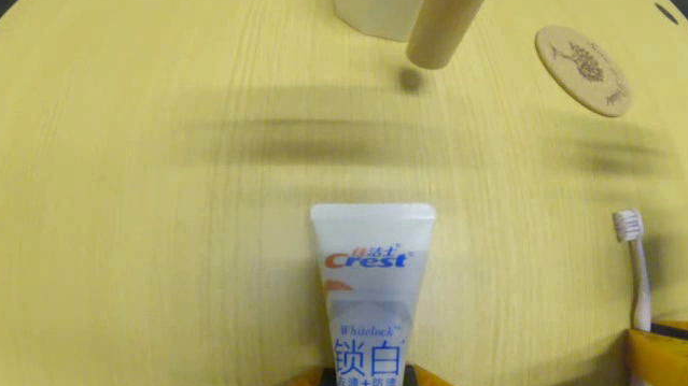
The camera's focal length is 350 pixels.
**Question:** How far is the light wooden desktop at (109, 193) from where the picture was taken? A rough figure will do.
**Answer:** Around 14 centimeters

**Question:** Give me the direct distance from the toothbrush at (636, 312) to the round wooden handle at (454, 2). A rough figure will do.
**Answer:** Around 21 centimeters

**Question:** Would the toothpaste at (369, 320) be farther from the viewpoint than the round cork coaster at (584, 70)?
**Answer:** Nope

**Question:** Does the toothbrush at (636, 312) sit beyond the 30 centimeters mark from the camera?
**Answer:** Nope

